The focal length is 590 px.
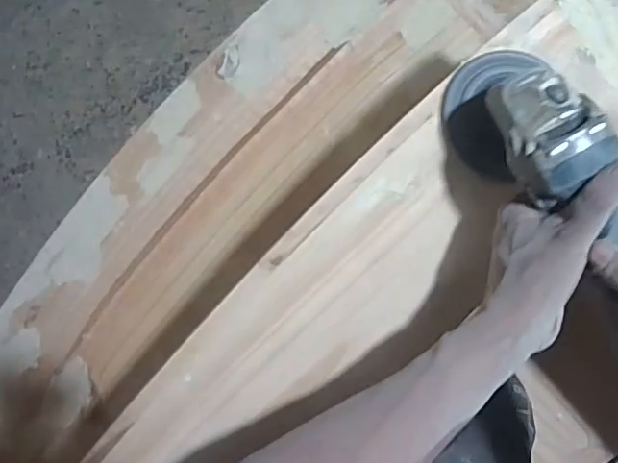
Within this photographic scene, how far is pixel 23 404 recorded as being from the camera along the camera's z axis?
0.788 meters

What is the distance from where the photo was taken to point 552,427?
2.608 feet

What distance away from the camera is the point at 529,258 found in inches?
14.47

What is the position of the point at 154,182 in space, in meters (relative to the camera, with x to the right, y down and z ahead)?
(-0.202, -0.069, 0.754)

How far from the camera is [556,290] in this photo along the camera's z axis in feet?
1.179

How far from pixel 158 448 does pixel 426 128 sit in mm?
353

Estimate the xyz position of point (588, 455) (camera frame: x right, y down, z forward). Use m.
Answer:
(0.437, 0.342, 0.800)

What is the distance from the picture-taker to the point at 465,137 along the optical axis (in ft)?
1.507

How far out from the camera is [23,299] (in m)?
0.767

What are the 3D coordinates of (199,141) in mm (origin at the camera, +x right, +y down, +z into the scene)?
(-141, -118, 749)

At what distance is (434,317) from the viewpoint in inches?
18.62

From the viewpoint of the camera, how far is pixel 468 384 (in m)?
0.360

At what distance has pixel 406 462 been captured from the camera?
1.132 feet
